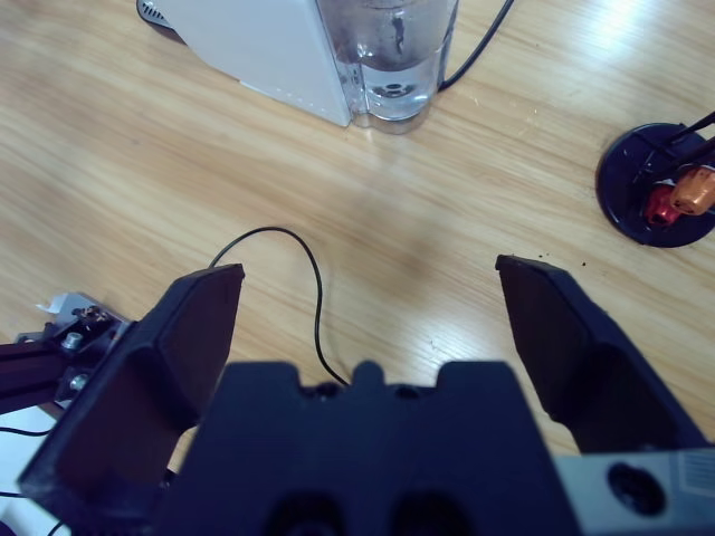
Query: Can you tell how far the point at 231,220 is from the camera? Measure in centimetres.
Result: 33.2 centimetres, roughly.
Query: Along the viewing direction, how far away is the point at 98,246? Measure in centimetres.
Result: 34.8 centimetres.
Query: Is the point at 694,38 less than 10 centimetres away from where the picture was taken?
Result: No
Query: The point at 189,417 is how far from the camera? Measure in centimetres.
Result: The depth is 8.7 centimetres.
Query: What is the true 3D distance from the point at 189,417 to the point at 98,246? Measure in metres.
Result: 0.360 metres
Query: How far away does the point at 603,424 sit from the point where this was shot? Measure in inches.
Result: It's 3.0 inches away.
